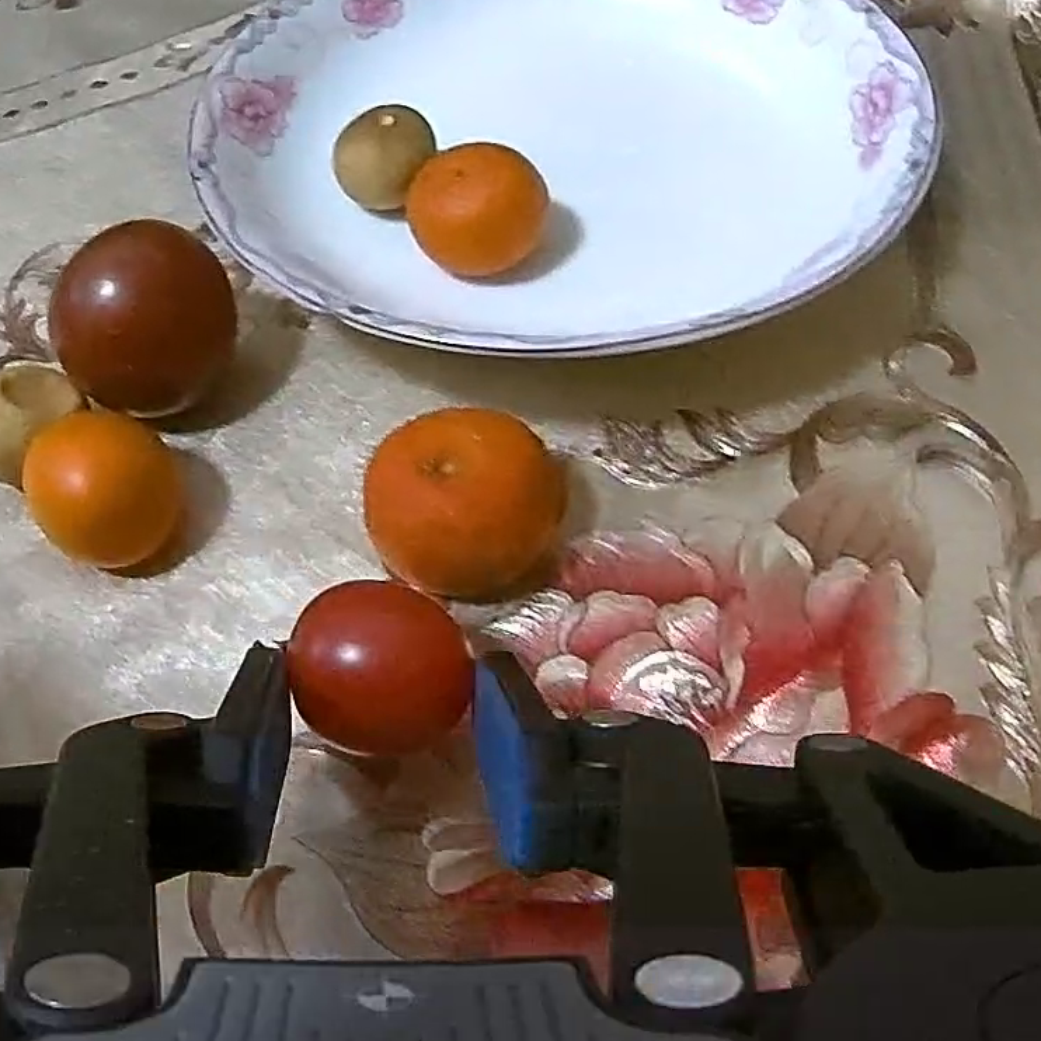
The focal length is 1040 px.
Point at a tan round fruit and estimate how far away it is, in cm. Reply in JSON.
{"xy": [16, 400], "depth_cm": 21.0}
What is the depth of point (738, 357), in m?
0.214
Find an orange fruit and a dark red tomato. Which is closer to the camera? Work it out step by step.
Orange fruit: at (459, 495), depth ≈ 17.5 cm
Dark red tomato: at (373, 660), depth ≈ 13.2 cm
Compare the depths: 13.2 < 17.5
Closer: dark red tomato
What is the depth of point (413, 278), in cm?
23.2
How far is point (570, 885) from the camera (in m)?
0.154
